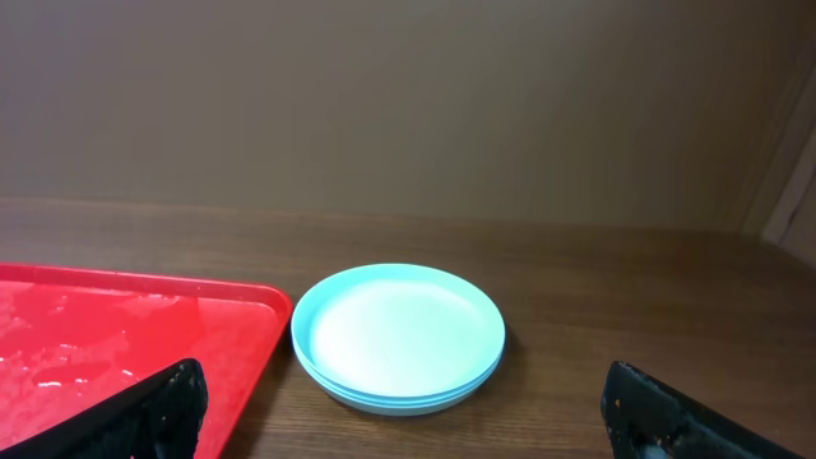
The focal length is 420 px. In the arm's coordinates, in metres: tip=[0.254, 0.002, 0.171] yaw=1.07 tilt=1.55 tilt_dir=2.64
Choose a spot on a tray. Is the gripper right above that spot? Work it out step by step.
Tray: pixel (100, 325)
Spot straight below the gripper: below the picture
Error right in the picture ~ -0.270 m
Error up in the picture ~ 0.227 m
Picture right, in the arm's axes = (cos(yaw), sin(yaw)) = (cos(1.07), sin(1.07)) = (0.480, 0.877)
Picture up, in the arm's axes = (-sin(yaw), cos(yaw)) = (-0.877, 0.480)
Move = error right * picture right + error up * picture up = -0.270 * (0.480, 0.877) + 0.227 * (-0.877, 0.480) = (-0.329, -0.128) m
Target = tip + move = (0.254, 0.002) + (-0.329, -0.128) = (-0.075, -0.126) m
Length of the move = sqrt((-0.329)**2 + (-0.128)**2) = 0.353 m
Lined up (within 0.02 m)? 0.353 >= 0.02, so no
